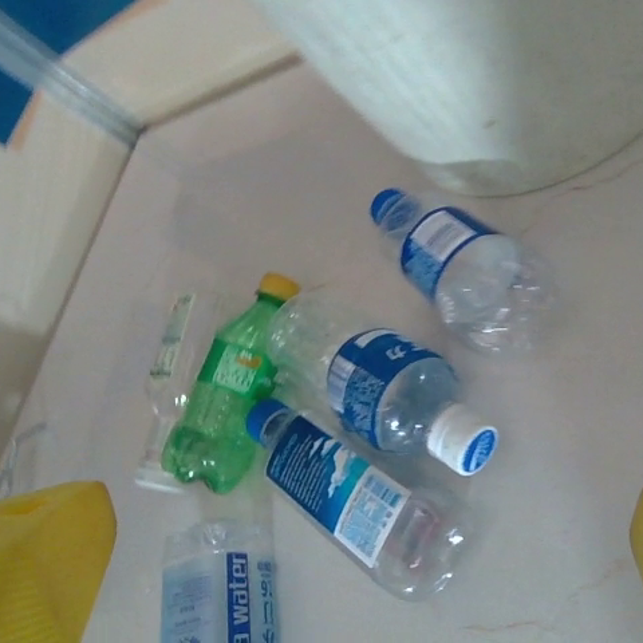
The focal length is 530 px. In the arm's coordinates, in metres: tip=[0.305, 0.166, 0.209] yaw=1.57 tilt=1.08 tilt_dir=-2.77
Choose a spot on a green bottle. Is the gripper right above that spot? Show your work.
Green bottle: at (213, 402)
Where the gripper would land: (613, 570)
Error right in the picture ≈ -0.223 m
Error up in the picture ≈ 0.106 m
Picture right, in the arm's axes = (cos(yaw), sin(yaw)) = (cos(1.57), sin(1.57)) = (0.001, 1.000)
Picture up, in the arm's axes = (-sin(yaw), cos(yaw)) = (-1.000, 0.001)
Move = error right × picture right + error up × picture up = -0.223 × (0.001, 1.000) + 0.106 × (-1.000, 0.001) = (-0.106, -0.223) m
New position = tip + move = (0.305, 0.166) + (-0.106, -0.223) = (0.199, -0.057) m
Distance to move = √((-0.106)² + (-0.223)²) = 0.247 m
Lined up (within 0.02 m)? 0.247 ≥ 0.02, so no
